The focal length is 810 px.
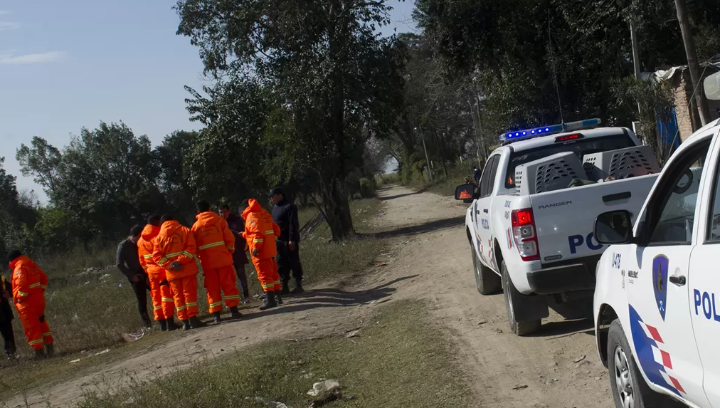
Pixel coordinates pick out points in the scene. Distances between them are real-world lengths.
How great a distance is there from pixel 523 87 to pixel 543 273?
23.3 m

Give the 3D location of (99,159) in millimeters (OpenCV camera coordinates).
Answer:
(-17084, -2897, 52484)

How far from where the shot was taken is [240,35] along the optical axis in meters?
26.5

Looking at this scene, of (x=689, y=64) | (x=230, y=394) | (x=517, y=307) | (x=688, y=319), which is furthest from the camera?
(x=689, y=64)

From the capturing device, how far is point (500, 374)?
737 cm

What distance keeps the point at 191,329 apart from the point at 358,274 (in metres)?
5.09

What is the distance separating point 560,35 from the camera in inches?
1153

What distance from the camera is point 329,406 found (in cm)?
712

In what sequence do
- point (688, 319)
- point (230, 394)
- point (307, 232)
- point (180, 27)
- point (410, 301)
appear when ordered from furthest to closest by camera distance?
point (307, 232) > point (180, 27) > point (410, 301) > point (230, 394) > point (688, 319)

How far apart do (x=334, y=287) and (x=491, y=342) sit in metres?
7.16

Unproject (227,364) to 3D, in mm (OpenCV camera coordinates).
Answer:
(-1474, 1779, 8938)

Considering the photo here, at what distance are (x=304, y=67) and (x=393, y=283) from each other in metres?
12.6

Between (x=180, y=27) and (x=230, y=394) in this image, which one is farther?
(x=180, y=27)

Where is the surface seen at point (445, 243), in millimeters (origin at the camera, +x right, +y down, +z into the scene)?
(2076, 956, 19965)

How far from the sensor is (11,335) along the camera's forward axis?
43.7ft

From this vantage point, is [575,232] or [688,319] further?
[575,232]

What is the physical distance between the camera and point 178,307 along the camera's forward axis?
502 inches

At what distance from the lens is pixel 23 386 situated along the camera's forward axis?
421 inches

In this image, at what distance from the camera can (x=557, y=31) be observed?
29323 millimetres

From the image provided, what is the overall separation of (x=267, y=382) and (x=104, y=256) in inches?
1268

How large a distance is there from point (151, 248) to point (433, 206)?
25.0m

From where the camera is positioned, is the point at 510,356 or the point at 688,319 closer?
the point at 688,319

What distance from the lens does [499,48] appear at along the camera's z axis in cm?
3047
